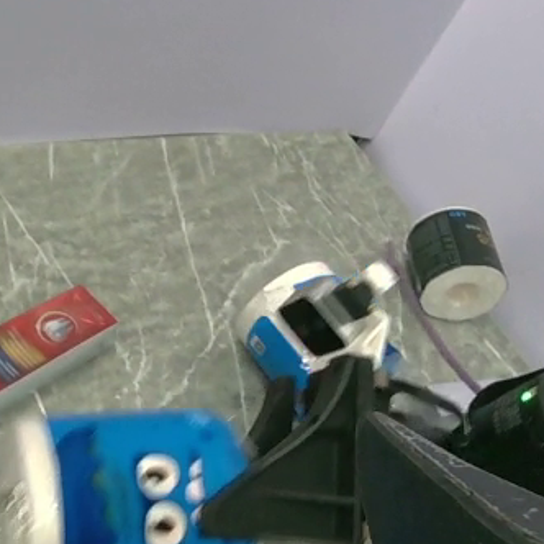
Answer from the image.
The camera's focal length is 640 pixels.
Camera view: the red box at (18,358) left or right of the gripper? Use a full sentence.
Relative to the end effector, the red box falls on the left.
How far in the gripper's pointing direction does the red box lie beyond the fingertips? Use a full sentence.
Ignoring sideways offset, the red box is ahead of the fingertips along the gripper's pointing direction by 24.9 cm.
